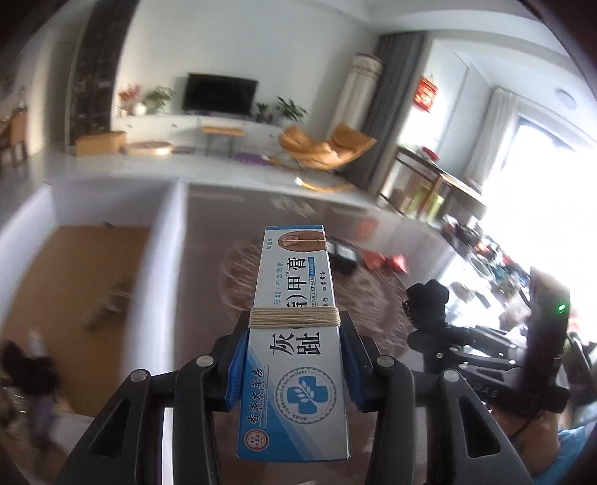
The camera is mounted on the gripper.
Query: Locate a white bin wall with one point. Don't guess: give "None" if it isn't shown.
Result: x=164, y=261
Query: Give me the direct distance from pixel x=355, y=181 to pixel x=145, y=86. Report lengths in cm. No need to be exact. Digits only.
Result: 297
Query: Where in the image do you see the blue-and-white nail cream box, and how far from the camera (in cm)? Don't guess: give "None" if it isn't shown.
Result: x=295, y=332, 10 centimetres
